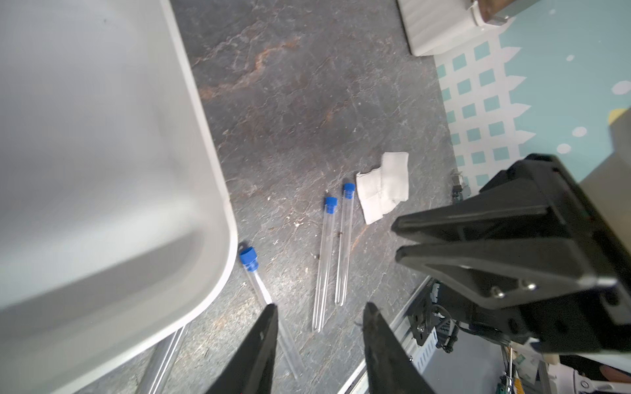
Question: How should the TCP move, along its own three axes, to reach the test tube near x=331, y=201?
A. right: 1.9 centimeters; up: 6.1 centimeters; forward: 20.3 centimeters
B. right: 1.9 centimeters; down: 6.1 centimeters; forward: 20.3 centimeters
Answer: B.

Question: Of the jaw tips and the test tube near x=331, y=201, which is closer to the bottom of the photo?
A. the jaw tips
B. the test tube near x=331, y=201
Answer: A.

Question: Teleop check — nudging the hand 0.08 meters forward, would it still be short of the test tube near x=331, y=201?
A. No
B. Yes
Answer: B.

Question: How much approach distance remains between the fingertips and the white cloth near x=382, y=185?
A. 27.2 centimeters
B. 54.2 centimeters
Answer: A.

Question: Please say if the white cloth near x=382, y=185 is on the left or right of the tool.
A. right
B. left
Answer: A.

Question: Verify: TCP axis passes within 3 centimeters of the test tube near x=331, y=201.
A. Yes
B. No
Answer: B.

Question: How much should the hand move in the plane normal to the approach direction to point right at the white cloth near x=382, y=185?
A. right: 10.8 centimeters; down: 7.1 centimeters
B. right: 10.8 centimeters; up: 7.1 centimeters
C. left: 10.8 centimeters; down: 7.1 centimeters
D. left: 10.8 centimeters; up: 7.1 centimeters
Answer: A.

